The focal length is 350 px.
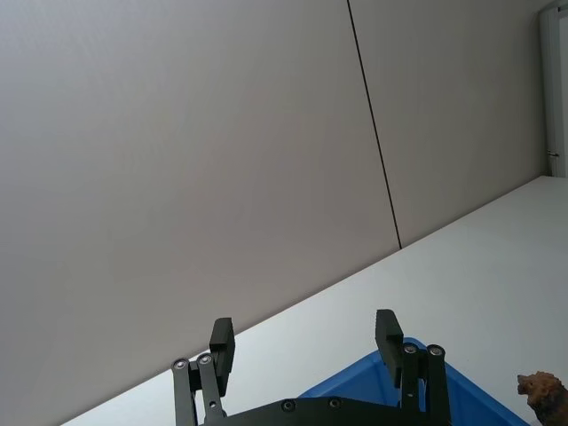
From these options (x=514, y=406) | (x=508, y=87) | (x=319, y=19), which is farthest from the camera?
(x=508, y=87)

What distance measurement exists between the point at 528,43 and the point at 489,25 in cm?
12.1

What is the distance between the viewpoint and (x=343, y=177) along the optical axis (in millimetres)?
608

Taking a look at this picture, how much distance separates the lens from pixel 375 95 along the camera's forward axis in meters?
0.606

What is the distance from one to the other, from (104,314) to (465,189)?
0.704m

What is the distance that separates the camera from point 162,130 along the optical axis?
1.587ft

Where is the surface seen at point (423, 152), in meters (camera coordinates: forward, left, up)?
(0.668, -0.265, 0.106)

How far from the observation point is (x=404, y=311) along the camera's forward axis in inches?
20.53

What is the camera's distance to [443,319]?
485mm

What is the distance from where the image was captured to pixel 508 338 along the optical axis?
0.425m

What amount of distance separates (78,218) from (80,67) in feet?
0.632

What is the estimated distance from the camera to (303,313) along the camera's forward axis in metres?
0.580

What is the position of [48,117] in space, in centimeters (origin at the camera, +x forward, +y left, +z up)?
(42.9, 29.4, 11.2)

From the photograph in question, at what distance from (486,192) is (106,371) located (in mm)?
792

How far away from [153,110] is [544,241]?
657 mm

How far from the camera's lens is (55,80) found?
42.6cm

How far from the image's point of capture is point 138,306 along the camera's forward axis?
1.667 ft

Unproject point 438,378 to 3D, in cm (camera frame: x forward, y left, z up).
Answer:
(13.9, -6.2, -6.9)

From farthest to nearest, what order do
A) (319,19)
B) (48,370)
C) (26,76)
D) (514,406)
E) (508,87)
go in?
(508,87) → (319,19) → (48,370) → (26,76) → (514,406)

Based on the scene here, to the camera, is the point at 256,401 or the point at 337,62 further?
the point at 337,62

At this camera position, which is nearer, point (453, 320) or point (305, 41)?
point (453, 320)

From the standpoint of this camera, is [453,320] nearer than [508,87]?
Yes

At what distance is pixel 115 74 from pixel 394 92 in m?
0.449
